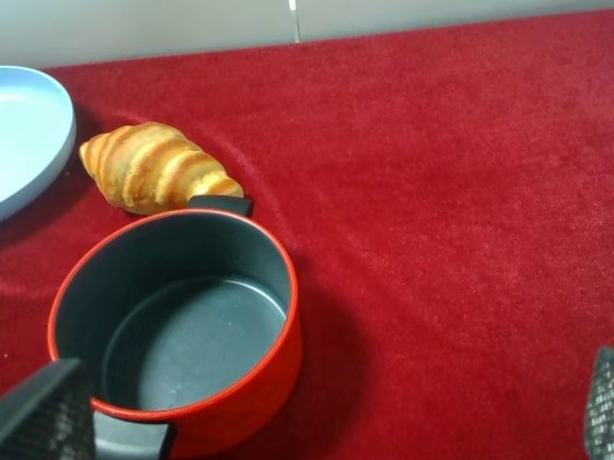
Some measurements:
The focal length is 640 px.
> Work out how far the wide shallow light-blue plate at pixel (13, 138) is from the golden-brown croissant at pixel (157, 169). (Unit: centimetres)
Best guess: 17.2 cm.
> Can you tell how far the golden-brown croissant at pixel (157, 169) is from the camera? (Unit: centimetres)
Depth: 41.9 cm.
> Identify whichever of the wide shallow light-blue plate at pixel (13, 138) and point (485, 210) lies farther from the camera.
The wide shallow light-blue plate at pixel (13, 138), by depth.
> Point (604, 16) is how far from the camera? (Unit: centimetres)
Somewhere near 56.1 cm.
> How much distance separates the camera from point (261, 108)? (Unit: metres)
I'd say 0.521 m.
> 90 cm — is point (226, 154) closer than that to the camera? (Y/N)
Y
